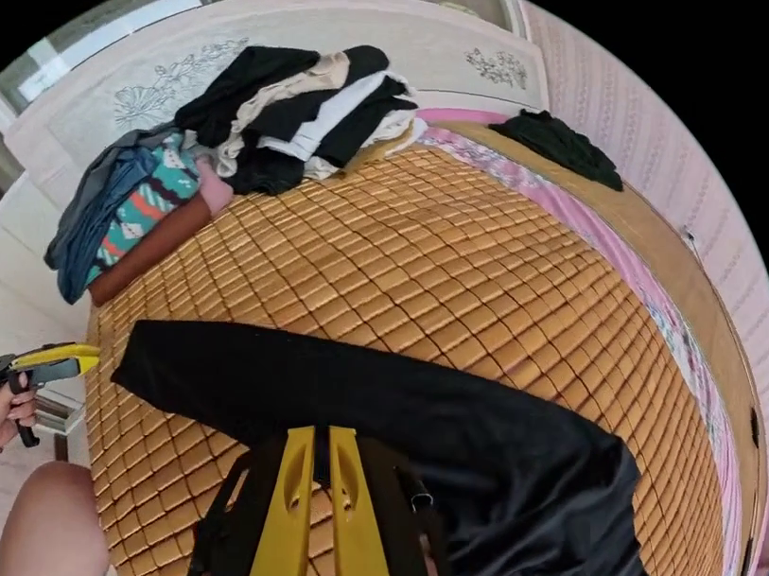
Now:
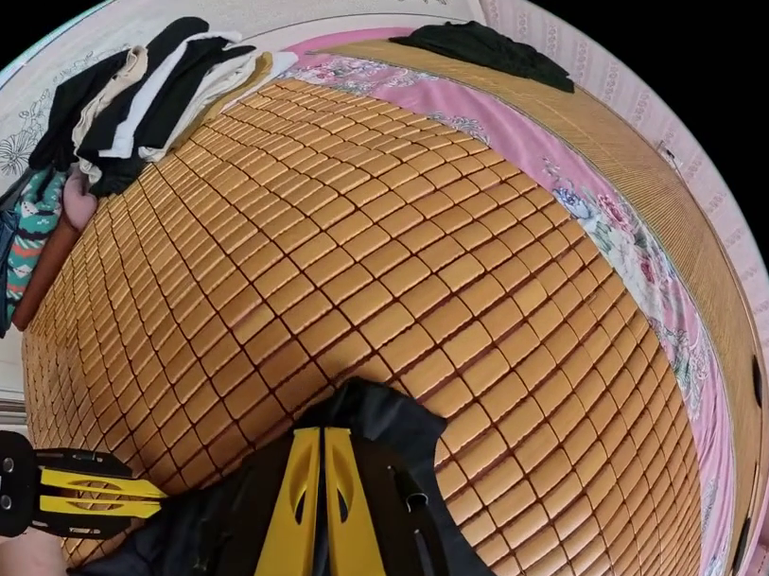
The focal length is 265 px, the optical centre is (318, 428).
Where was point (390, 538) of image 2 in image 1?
on the gripper
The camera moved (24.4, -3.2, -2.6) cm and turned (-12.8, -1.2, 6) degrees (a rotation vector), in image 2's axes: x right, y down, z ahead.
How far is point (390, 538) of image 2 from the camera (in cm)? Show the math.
Same point in image 1: it moves with the camera, so can't triangulate
Estimated depth ~ 6.9 cm
